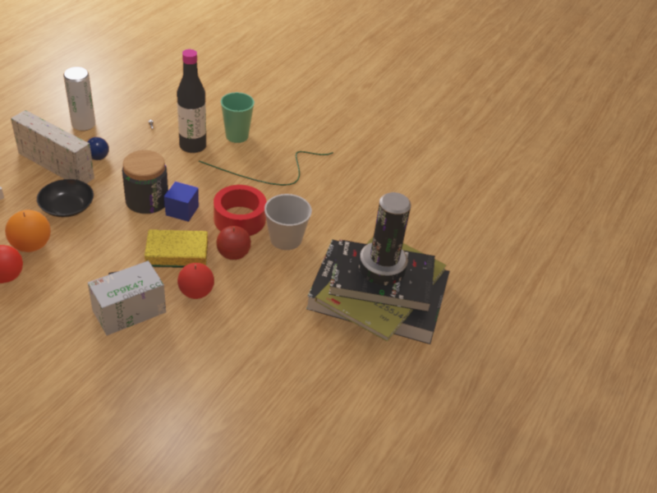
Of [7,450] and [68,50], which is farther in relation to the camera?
[68,50]

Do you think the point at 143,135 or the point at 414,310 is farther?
the point at 143,135

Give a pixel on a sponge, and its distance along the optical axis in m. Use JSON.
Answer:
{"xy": [176, 248], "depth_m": 1.497}

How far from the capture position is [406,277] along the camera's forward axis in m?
1.44

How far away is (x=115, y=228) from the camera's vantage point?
5.126 feet

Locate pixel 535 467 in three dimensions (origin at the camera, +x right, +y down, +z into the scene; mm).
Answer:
(326, 348, 1265)

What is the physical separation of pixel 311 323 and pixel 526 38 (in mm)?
1238

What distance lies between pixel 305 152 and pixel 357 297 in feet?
1.59

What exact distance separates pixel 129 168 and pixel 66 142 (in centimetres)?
16.3

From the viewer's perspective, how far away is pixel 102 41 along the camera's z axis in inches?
80.40

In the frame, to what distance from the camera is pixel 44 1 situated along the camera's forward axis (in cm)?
216.0

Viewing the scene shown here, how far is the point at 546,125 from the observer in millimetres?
1951

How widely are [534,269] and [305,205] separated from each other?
469mm

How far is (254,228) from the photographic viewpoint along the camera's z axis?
1573 millimetres

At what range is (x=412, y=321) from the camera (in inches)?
55.62

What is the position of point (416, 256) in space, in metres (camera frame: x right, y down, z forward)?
(0.163, 0.019, 1.482)

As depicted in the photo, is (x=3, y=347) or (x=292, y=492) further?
(x=3, y=347)

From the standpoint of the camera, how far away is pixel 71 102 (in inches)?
67.66
